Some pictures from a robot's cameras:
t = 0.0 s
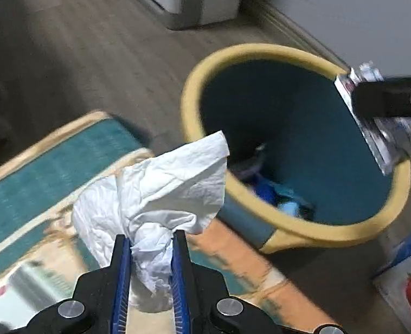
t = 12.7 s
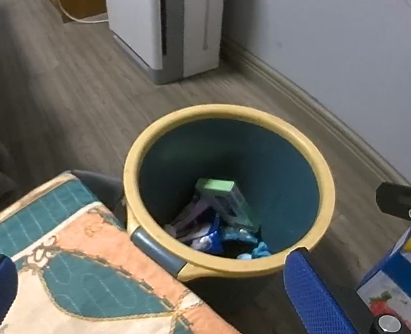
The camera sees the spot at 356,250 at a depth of 64.0 cm.
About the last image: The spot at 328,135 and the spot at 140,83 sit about 55.6 cm from each other.
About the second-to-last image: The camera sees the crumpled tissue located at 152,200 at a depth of 11.6 cm.
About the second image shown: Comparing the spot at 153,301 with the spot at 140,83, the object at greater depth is the spot at 140,83.
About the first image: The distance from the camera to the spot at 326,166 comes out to 47.0 cm.
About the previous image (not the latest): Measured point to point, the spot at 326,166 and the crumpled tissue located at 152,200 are 40.6 cm apart.
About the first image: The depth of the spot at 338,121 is 42.4 cm.
